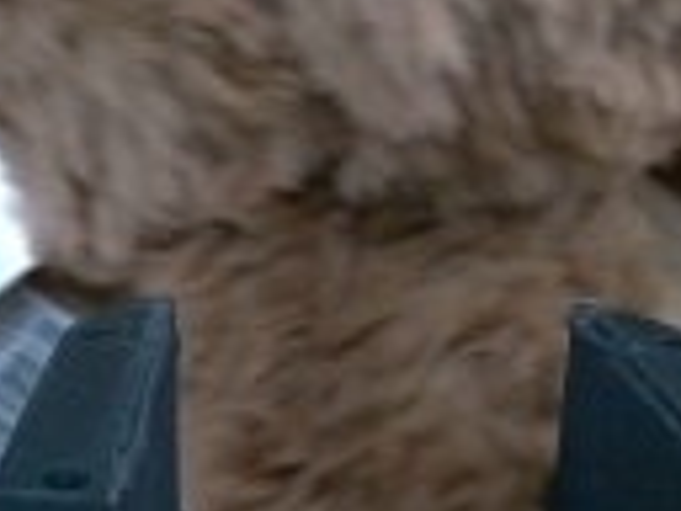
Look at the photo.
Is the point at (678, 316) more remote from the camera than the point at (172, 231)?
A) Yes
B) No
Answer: A)
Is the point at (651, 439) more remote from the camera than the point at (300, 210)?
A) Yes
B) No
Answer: B)
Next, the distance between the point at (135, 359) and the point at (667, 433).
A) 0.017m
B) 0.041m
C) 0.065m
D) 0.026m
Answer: B)
